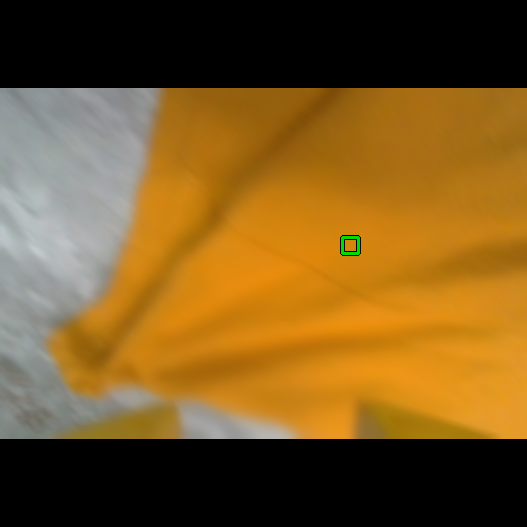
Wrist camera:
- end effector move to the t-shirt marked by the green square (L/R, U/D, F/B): Right by 3.9 cm, up by 1.5 cm, forward by 9.1 cm.
